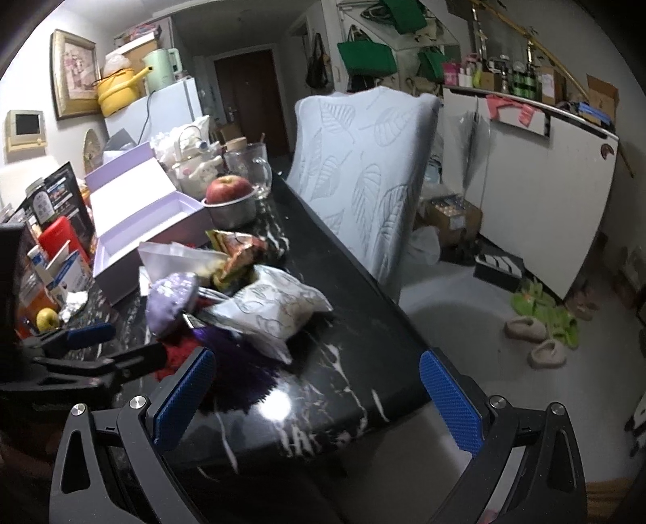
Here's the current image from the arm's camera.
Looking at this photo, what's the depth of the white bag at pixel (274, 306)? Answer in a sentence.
The distance between the camera and the white bag at pixel (274, 306) comes out to 186 millimeters.
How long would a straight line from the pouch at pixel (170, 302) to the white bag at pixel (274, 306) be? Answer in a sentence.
The vector from the pouch at pixel (170, 302) to the white bag at pixel (274, 306) has a length of 85 millimeters.
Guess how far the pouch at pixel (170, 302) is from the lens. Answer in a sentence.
Seen from the camera, the pouch at pixel (170, 302) lies at a depth of 171 millimeters.
